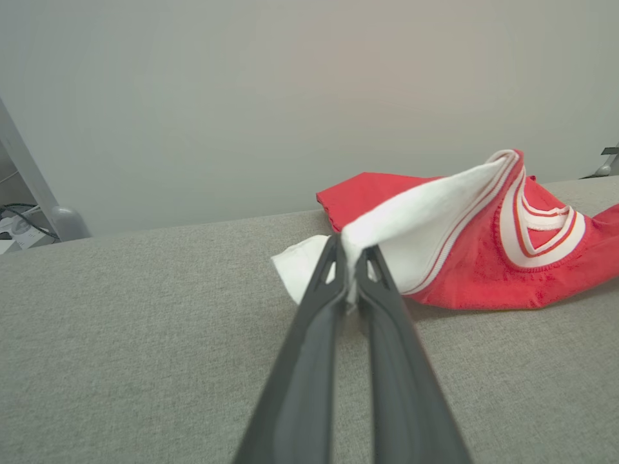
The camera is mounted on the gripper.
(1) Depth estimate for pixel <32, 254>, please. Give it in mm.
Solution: 304 mm or so.
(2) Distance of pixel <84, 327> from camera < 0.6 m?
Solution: yep
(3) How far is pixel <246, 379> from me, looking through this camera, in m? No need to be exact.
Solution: 0.20 m or so.
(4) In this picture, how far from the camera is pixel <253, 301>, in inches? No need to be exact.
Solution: Looks like 10 in.
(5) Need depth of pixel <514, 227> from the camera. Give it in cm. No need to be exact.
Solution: That's 23 cm.
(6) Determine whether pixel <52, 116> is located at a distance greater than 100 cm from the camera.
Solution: nope
